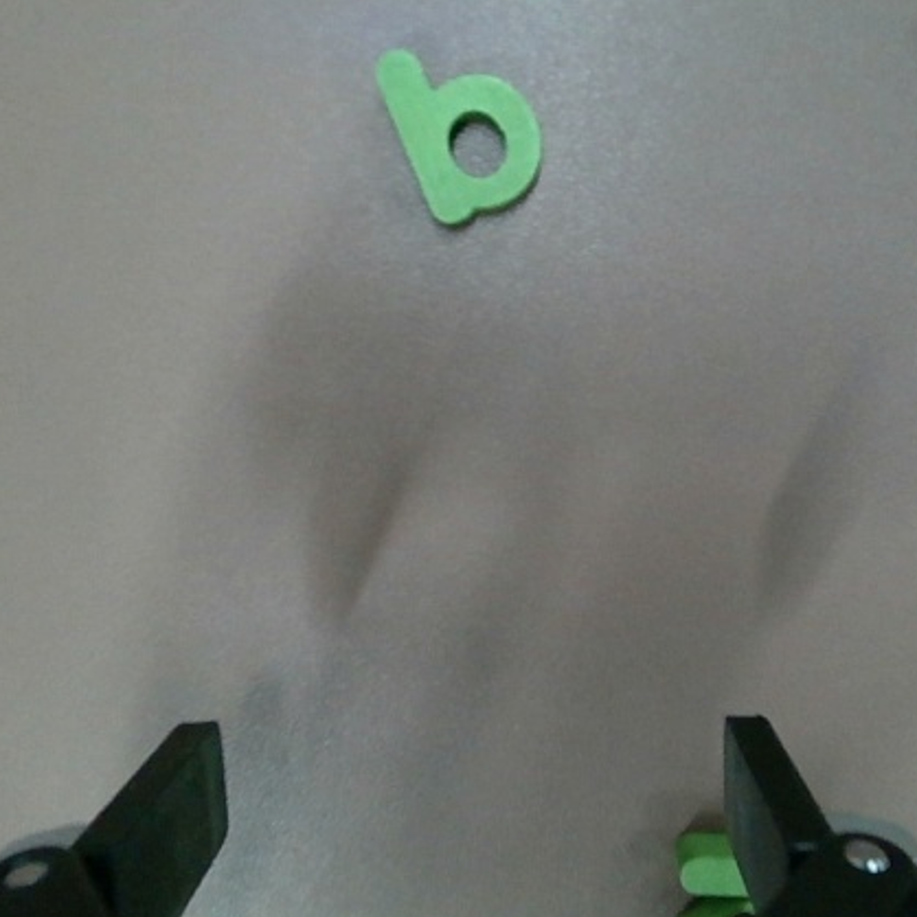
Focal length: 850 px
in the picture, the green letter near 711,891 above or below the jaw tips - Below.
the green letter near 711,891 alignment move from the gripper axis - 0.049 m right; 0.040 m down.
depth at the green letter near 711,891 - 0.177 m.
